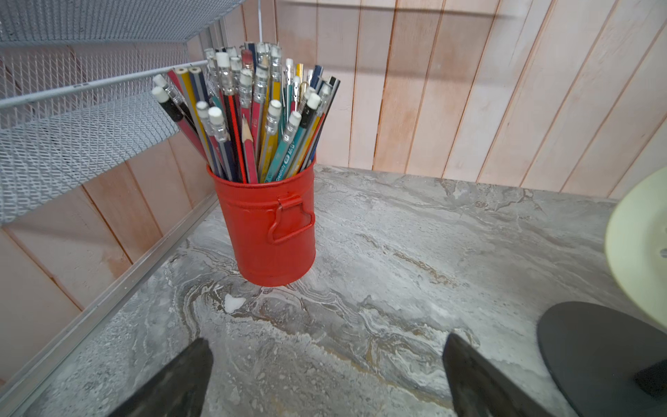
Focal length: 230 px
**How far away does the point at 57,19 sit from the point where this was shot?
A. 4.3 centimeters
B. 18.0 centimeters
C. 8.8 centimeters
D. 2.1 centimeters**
B

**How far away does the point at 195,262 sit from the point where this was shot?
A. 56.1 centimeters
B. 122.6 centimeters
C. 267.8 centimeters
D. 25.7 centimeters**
D

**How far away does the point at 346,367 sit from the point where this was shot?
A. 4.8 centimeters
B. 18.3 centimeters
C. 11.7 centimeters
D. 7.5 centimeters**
B

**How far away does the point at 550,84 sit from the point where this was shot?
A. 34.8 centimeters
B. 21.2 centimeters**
A

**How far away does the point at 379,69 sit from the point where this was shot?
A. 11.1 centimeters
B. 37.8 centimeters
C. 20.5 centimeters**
B

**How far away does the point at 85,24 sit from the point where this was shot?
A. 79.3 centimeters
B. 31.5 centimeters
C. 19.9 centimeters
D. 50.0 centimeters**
C

